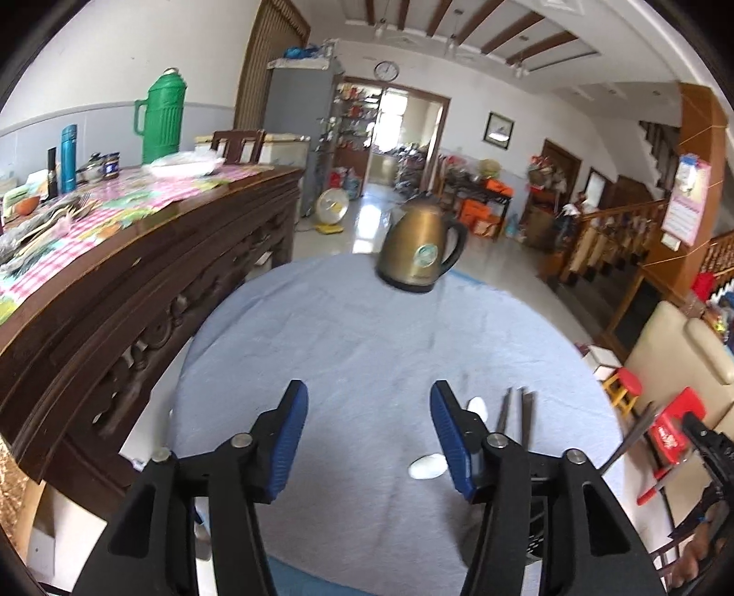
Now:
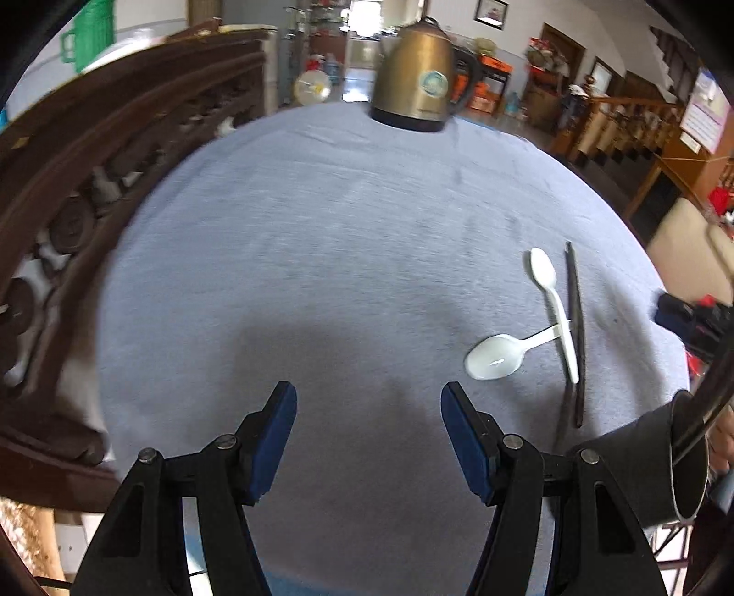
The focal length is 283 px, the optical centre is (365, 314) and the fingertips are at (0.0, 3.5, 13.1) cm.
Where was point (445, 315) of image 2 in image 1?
[401, 441]
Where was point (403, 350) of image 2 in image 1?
[372, 460]
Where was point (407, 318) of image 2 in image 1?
[377, 442]
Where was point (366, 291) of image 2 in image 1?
[356, 424]
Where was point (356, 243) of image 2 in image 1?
[353, 393]
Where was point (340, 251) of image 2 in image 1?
[343, 398]
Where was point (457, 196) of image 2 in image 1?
[426, 359]
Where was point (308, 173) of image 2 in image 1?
[326, 332]
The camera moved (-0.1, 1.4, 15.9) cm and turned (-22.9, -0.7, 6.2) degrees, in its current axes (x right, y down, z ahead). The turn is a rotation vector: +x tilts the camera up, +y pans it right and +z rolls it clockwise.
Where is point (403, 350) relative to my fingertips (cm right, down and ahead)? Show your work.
In image 1: (372, 460)
Lens distortion: too large to triangulate
Depth by eye ≈ 18.3 cm
Right of the camera = (x - centre x) · depth / focal length = (403 - 365) · 18.3 / 283 = 2.5 cm
Down from the camera = (y - centre y) · depth / focal length = (350 - 314) · 18.3 / 283 = 2.3 cm
Offset = (right, down, depth) - fingertips = (2.5, 2.3, 18.3) - (0.0, 3.5, 13.1) = (2.5, -1.2, 5.2) cm
Is that point where the fingertips would close? no
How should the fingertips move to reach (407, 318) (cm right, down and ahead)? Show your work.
In image 1: (377, 442)
Lens distortion: too large to triangulate
Depth by eye ≈ 19.7 cm
Right of the camera = (x - centre x) · depth / focal length = (407 - 365) · 19.7 / 283 = 2.9 cm
Down from the camera = (y - centre y) · depth / focal length = (318 - 314) · 19.7 / 283 = 0.3 cm
Offset = (right, down, depth) - fingertips = (2.9, 0.3, 19.7) - (0.0, 3.5, 13.1) = (2.9, -3.2, 6.6) cm
Is that point where the fingertips would close? no
